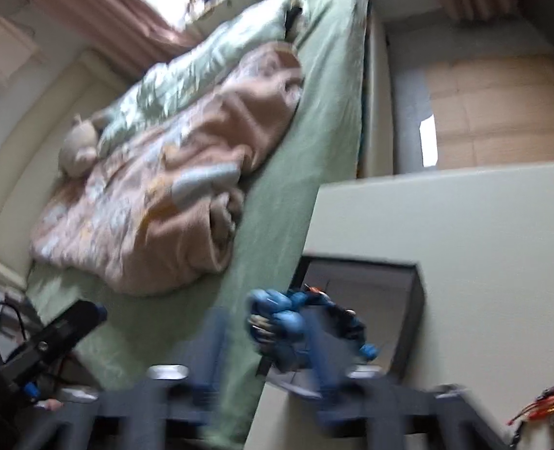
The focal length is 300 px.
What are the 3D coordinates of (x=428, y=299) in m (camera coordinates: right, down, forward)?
(0.131, 0.062, 0.229)

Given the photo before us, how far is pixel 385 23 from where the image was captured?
4.282 ft

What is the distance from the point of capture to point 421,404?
0.207 ft

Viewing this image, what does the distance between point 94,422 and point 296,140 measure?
464 millimetres

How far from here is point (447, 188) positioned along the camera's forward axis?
0.892 feet

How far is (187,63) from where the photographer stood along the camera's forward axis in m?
1.015

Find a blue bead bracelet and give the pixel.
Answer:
(287,323)

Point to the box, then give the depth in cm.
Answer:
[399, 295], 24.3 cm

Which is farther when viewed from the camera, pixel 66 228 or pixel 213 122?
pixel 66 228

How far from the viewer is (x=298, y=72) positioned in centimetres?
57.1

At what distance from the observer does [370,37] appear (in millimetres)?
905

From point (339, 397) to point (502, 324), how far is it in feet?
0.658

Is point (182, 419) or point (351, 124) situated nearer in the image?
point (182, 419)

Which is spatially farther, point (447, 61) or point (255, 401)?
point (447, 61)

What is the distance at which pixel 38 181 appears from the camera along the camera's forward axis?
151.4cm

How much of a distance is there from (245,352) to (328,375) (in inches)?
10.03

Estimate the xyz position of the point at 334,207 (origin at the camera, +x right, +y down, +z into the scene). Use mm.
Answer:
(67, -21, 347)

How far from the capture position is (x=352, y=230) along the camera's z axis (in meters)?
0.315

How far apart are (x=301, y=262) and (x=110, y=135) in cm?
125.7
